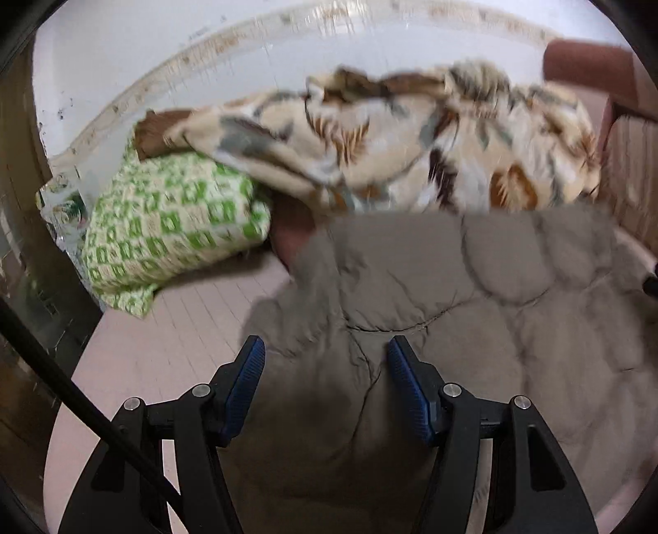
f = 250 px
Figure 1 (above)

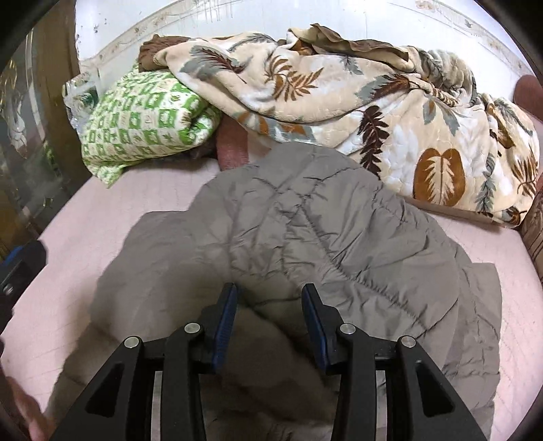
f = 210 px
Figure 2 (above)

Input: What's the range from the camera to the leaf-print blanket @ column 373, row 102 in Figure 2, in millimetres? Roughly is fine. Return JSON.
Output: {"answer_mm": 276}
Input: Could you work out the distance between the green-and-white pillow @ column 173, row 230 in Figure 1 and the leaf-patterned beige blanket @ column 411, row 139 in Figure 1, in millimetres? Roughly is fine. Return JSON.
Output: {"answer_mm": 419}
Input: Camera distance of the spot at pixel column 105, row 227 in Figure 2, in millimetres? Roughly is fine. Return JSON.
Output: {"answer_mm": 340}
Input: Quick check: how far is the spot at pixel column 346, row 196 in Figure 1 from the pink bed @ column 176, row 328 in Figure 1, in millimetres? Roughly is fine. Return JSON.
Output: {"answer_mm": 365}
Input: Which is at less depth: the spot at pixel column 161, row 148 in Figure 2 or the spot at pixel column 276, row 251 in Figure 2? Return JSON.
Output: {"answer": "spot at pixel column 276, row 251 in Figure 2"}
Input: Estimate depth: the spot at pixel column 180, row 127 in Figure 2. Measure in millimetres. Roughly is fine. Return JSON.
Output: {"answer_mm": 304}
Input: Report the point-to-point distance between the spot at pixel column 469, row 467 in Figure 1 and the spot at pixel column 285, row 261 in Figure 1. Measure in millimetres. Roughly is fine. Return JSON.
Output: {"answer_mm": 470}
